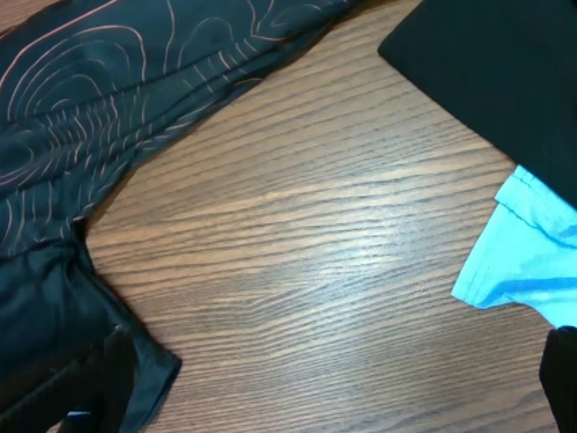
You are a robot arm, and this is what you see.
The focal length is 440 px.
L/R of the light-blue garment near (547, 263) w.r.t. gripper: Right
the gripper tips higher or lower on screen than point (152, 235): Lower
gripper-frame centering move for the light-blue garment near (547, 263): 5.4 in right, 3.7 in down
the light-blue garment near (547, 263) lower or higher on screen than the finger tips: Higher
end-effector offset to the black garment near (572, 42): 6.3 in right, 1.5 in up, 9.7 in forward
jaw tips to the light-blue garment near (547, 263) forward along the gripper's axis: 6.7 in
